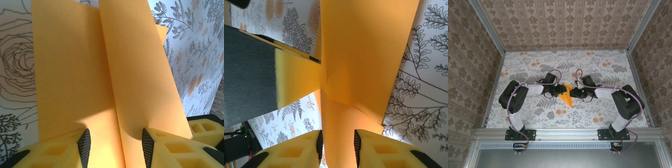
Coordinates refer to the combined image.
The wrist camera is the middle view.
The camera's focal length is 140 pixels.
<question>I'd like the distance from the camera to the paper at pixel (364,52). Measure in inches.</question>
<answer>4.3 in</answer>
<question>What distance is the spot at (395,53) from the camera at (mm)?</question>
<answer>93 mm</answer>
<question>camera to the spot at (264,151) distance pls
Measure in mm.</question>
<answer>65 mm</answer>
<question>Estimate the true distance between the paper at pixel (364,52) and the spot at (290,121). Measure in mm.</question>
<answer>169 mm</answer>
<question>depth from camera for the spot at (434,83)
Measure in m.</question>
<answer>0.080 m</answer>
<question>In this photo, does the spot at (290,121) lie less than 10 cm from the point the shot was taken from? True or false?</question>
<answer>false</answer>
